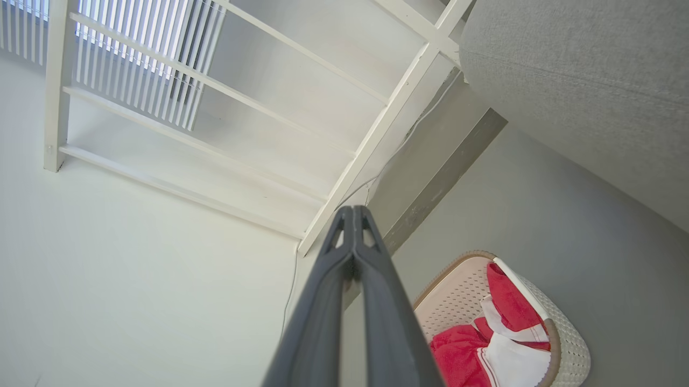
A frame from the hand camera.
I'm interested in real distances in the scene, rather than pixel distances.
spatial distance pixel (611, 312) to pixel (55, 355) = 51.5 inches
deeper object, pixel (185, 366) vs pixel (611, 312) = pixel (185, 366)
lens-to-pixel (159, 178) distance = 35.9 inches
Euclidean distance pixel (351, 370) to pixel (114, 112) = 43.6 inches
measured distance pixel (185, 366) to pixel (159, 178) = 25.1 inches
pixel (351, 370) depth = 33.1 inches
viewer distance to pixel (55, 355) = 28.2 inches
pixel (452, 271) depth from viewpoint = 18.7 inches
